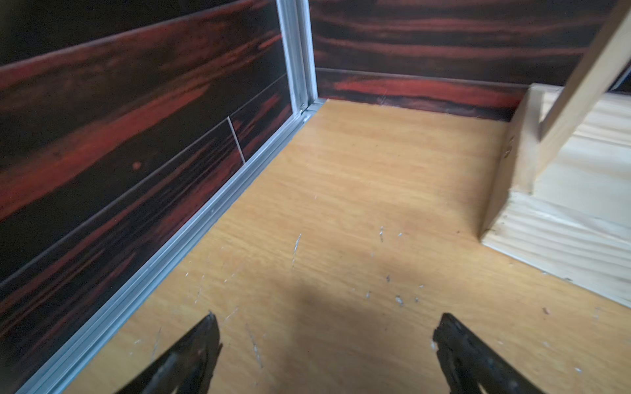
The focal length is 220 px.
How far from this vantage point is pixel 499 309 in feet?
0.549

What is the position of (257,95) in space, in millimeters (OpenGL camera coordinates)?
(-118, 175, -396)

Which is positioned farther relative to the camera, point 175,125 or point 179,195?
point 179,195

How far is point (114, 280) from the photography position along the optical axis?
255 mm

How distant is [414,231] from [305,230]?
10.9 centimetres

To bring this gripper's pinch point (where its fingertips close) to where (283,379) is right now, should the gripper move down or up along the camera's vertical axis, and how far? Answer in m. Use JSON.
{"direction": "down", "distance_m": 0.064}

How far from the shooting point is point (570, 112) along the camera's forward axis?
0.184m

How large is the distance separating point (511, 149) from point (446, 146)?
75mm

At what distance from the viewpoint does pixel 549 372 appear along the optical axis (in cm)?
14.2

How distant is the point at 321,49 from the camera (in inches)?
15.25

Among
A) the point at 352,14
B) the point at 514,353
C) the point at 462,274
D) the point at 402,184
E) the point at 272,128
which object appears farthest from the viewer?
the point at 272,128

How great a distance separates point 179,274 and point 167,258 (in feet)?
0.088

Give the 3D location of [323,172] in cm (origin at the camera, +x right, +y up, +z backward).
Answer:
(0.0, 3.3, -29.0)

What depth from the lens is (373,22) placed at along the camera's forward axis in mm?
333

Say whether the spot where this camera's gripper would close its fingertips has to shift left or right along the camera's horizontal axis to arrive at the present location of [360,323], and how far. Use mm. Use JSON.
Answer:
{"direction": "right", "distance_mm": 28}

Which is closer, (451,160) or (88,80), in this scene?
(88,80)

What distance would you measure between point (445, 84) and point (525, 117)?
0.138 metres

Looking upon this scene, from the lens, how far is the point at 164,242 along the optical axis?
301 millimetres

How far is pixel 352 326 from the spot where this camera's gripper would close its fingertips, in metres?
0.086

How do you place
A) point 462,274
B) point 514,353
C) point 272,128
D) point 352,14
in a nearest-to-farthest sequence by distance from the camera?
1. point 514,353
2. point 462,274
3. point 352,14
4. point 272,128

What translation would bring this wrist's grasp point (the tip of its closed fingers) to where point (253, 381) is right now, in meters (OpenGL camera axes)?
(-0.048, -0.066, -0.055)

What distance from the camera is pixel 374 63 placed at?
370mm

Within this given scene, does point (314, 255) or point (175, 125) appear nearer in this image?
point (314, 255)

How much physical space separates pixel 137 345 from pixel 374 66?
44.1 cm

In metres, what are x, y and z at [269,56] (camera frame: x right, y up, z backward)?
(-0.098, 0.245, -0.403)

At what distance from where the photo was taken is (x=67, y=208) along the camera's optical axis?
20.6 cm

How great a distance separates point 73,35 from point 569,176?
0.484m
